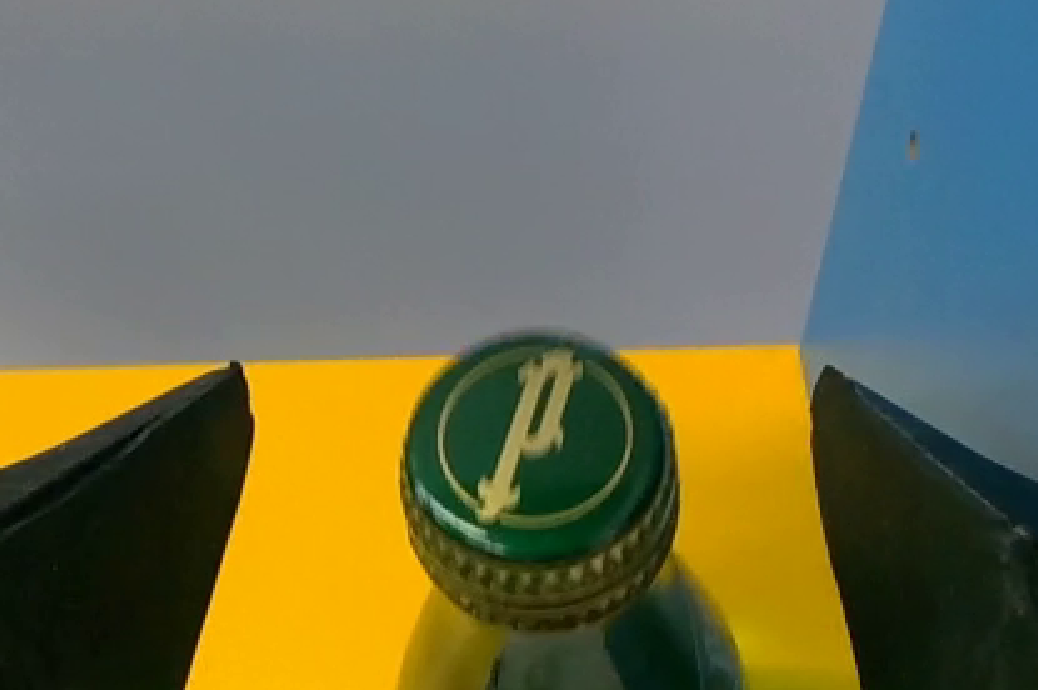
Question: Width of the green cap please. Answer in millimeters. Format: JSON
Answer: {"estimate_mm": 27}

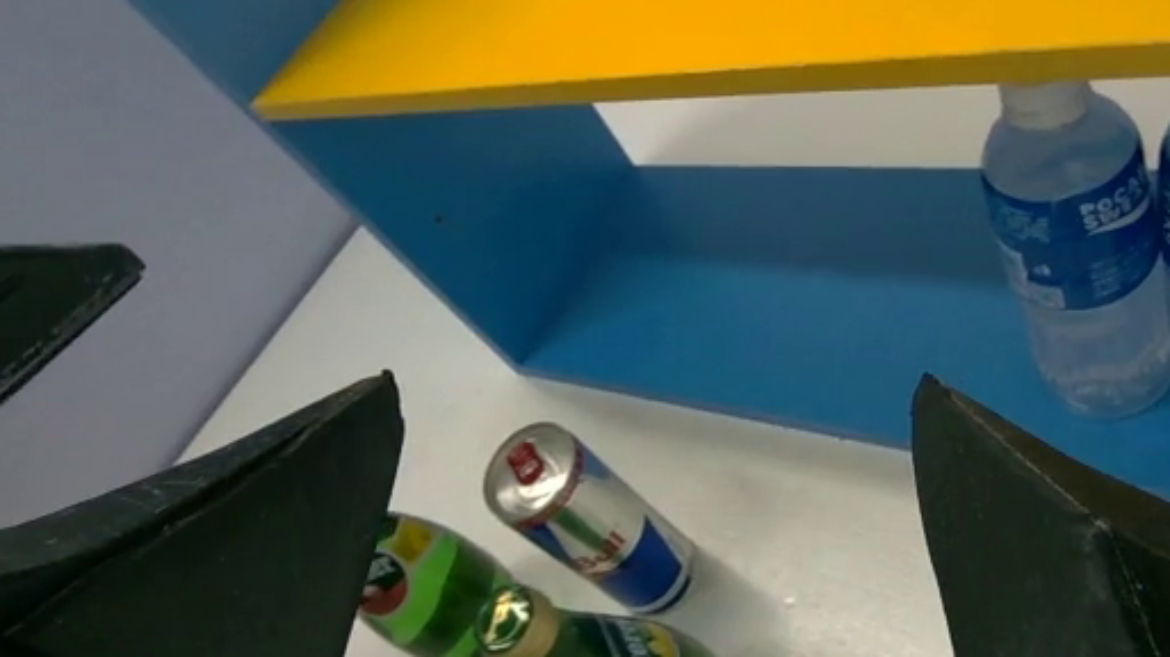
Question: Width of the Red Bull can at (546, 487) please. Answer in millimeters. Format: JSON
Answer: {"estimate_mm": 49}

